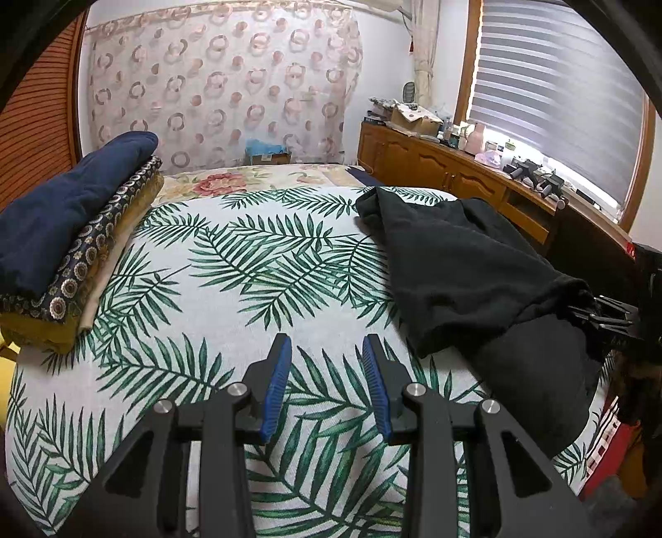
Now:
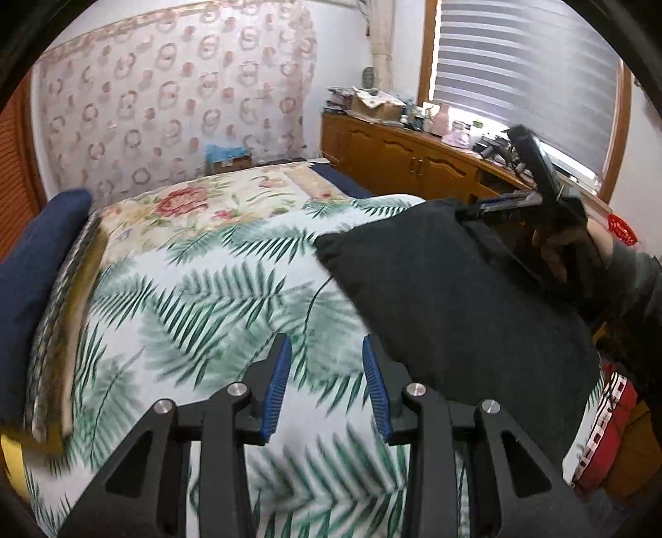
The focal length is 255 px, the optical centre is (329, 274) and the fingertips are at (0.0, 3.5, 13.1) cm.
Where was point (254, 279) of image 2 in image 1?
[304, 225]
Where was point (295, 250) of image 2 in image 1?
[342, 211]
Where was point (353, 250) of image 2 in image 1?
[393, 217]
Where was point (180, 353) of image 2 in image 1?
[228, 269]
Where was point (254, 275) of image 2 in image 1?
[304, 222]
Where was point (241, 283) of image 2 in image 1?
[292, 226]
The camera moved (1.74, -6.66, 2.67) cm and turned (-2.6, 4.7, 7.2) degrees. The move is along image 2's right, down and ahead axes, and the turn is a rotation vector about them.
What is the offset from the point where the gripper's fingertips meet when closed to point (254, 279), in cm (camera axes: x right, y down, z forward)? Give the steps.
Match in image 1: (304, 225)
Lens distortion: small
Without the rotation = (304, 225) rotated by (2.6, -4.7, -7.2) degrees = (276, 217)
Shift in y = 217 - 279 = -62 px
Pixels from centre = 217 - 274 = -57 px
Depth = (focal length * move down - pixels from centre * move ahead) / shift = (255 * (-6.66) - (-57) * 2.67) / (-62) = (-1698.3 - (-152.19)) / (-62) = -1546.11 / (-62) = 24.9 cm
Right of the camera = (x - centre x) * depth / focal length = (254 - 329) * 24.9 / 255 = -7.3 cm
Down from the camera = (y - centre y) * depth / focal length = (279 - 274) * 24.9 / 255 = 0.5 cm
Offset = (right, down, depth) - fingertips = (-7.3, 0.5, 24.9) - (0.0, 3.5, 13.1) = (-7.3, -3.0, 11.8) cm
Would the fingertips close on that exact spot? no
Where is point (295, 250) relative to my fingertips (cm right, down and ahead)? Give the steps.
Match in image 1: (342, 211)
Lens distortion: small
Without the rotation = (342, 211) rotated by (2.6, -4.7, -7.2) degrees = (312, 199)
Shift in y = 199 - 250 = -51 px
Pixels from centre = 199 - 274 = -75 px
Depth = (focal length * move down - pixels from centre * move ahead) / shift = (255 * (-6.66) - (-75) * 2.67) / (-51) = (-1698.3 - (-200.25)) / (-51) = -1498.05 / (-51) = 29.4 cm
Right of the camera = (x - centre x) * depth / focal length = (295 - 329) * 29.4 / 255 = -3.9 cm
Down from the camera = (y - centre y) * depth / focal length = (250 - 274) * 29.4 / 255 = -2.8 cm
Offset = (right, down, depth) - fingertips = (-3.9, -2.8, 29.4) - (0.0, 3.5, 13.1) = (-3.9, -6.3, 16.3) cm
Would the fingertips close on that exact spot? no
